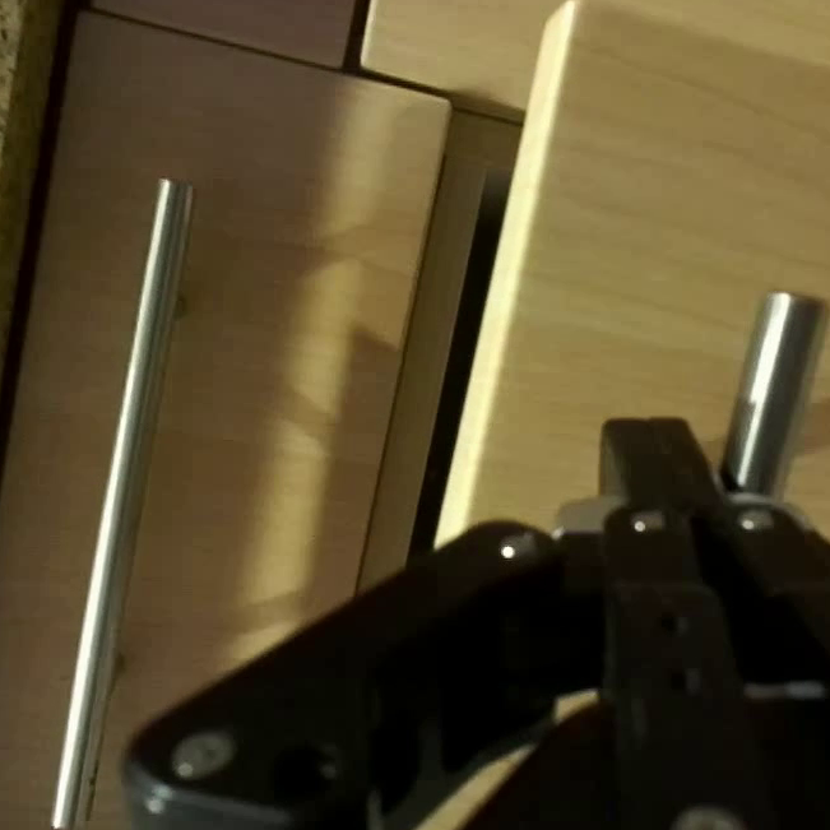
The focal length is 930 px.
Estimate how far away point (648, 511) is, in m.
0.131
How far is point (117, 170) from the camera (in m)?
0.300
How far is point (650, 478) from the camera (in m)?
0.143
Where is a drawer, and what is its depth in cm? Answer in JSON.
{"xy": [305, 148], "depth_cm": 31.0}
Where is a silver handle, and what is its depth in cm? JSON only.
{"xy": [168, 237], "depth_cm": 28.0}
